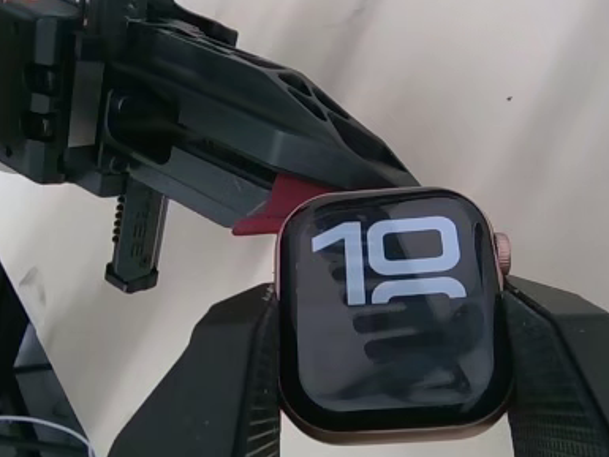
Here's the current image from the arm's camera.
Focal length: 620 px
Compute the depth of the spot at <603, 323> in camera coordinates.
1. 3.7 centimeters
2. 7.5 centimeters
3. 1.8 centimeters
2. 7.5 centimeters
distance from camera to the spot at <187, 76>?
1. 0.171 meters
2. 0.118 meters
2. 0.118 meters
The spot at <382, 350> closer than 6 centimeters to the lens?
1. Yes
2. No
2. No
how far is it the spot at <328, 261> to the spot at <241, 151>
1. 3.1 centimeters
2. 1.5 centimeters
1. 3.1 centimeters
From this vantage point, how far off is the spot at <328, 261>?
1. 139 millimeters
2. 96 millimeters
2. 96 millimeters
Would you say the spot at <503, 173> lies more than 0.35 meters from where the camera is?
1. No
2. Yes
1. No
